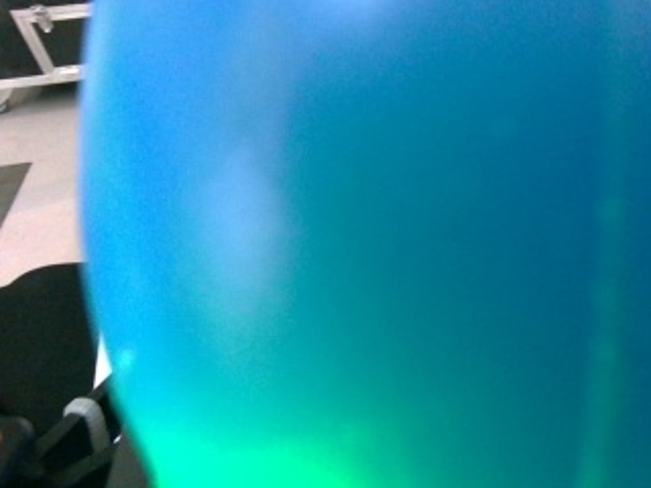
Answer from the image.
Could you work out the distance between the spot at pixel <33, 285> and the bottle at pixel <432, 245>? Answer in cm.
Roughly 38.2 cm in a straight line.
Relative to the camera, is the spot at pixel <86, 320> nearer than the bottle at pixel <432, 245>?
No.
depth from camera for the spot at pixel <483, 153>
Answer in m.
0.042 m.
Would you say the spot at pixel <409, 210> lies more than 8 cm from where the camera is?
No.
